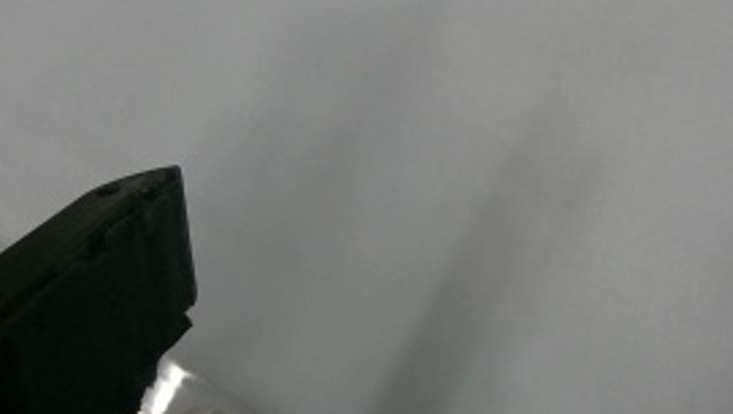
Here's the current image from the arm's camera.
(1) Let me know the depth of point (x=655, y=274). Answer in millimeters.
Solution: 205 mm
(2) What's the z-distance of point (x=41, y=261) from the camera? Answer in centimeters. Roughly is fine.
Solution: 7 cm
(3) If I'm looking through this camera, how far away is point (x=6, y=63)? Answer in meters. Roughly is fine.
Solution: 0.26 m
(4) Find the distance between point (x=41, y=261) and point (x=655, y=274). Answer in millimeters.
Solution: 197 mm
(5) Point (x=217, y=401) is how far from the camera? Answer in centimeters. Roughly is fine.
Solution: 22 cm
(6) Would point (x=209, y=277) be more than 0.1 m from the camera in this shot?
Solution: yes
